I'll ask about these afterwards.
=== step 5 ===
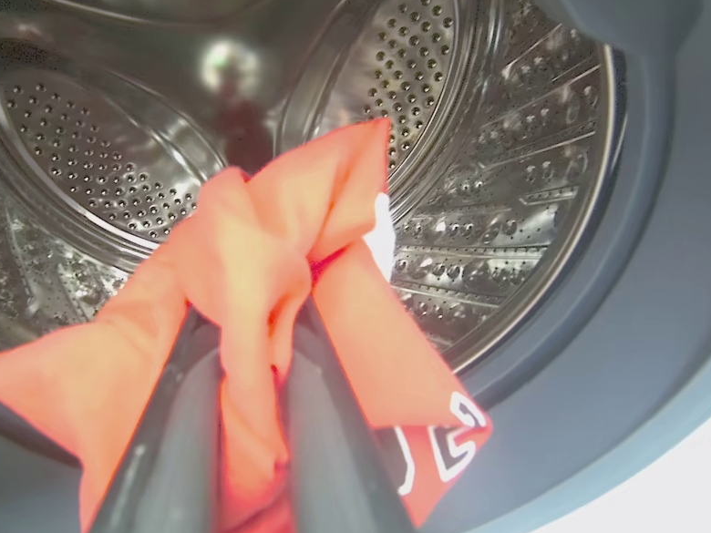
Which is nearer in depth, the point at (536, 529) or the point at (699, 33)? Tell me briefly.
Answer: The point at (699, 33) is in front.
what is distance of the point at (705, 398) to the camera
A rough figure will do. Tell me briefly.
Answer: I'd say 20cm.
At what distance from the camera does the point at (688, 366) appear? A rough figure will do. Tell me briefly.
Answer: Roughly 20cm.
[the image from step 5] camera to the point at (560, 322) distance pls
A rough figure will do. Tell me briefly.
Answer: Roughly 27cm.
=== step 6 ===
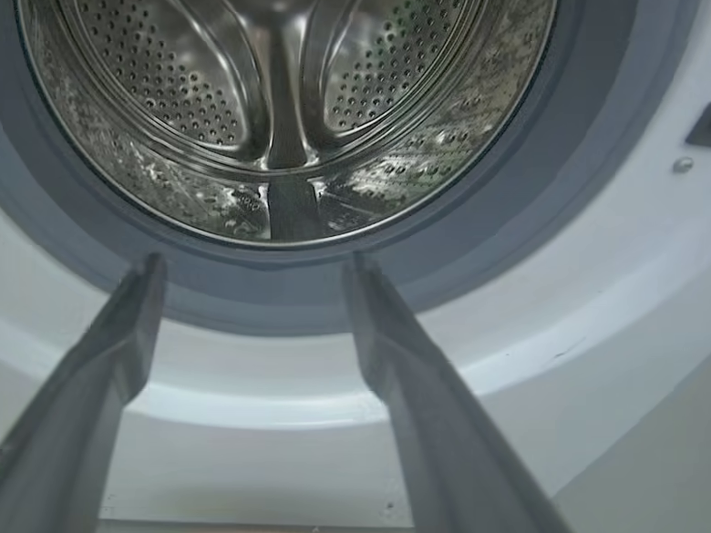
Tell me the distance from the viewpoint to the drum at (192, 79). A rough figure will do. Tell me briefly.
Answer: Approximately 54cm.
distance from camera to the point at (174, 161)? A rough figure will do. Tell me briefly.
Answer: Its depth is about 59cm.
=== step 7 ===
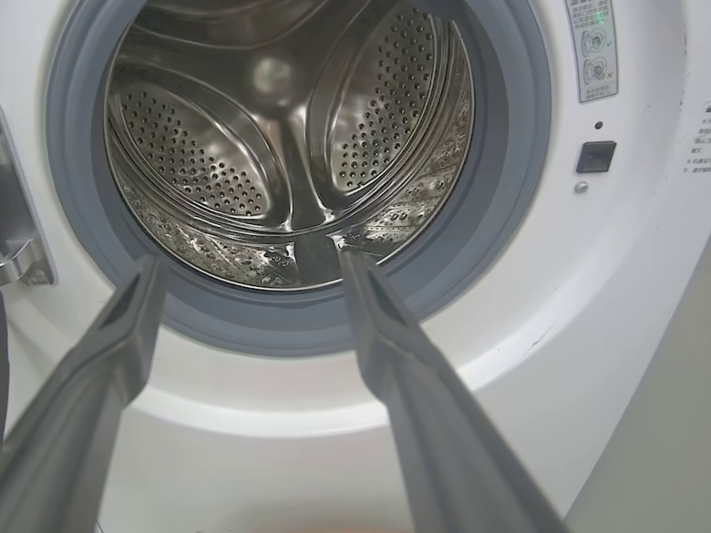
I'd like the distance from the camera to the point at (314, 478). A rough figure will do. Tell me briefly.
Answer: It's 47cm away.
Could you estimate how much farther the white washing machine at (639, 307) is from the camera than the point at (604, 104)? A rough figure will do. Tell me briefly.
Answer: The gap is 8cm.
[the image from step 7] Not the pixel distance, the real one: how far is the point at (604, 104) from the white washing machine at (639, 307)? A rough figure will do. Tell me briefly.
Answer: Best guess: 17cm.
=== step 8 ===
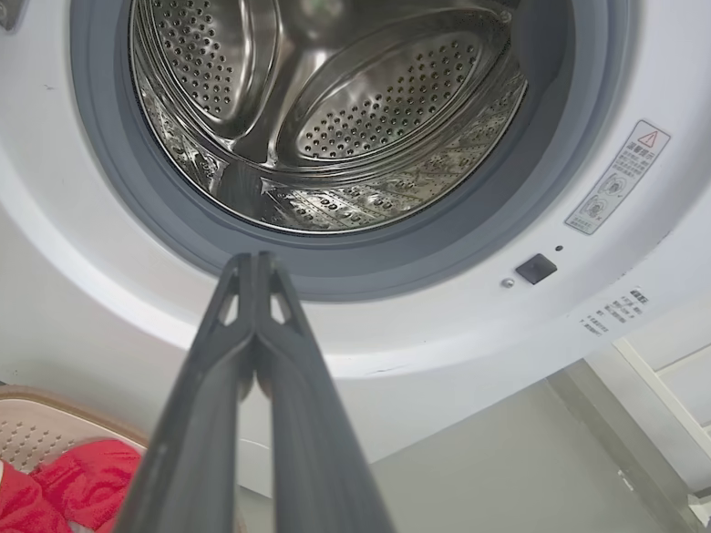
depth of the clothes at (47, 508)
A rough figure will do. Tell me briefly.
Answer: Close to 36cm.
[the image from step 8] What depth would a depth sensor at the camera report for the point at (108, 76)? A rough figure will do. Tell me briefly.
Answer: About 26cm from the camera.
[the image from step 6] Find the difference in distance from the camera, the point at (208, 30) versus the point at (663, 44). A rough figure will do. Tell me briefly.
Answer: 29cm, approximately.
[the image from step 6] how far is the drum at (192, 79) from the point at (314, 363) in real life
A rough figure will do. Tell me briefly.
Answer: Just about 42cm.
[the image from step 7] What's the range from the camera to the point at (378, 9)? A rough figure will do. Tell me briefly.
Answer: Approximately 61cm.
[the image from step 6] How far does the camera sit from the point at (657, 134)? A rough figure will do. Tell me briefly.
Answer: The depth is 25cm.
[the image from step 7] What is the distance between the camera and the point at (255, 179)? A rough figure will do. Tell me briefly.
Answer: Roughly 70cm.
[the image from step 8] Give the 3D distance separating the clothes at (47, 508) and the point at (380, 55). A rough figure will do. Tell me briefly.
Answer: Straight line: 66cm.
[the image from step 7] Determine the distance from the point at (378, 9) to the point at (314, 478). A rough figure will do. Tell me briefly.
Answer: About 59cm, straight-line.
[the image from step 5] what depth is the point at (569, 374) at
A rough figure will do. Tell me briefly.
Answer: It's 26cm away.
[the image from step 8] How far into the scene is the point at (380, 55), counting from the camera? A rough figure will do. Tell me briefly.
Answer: Estimated at 64cm.
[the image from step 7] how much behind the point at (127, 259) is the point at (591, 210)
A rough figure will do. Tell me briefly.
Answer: By about 5cm.
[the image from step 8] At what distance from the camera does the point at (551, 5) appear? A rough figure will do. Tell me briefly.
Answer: Maybe 29cm.
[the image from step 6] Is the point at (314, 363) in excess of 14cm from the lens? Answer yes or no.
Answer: Yes.
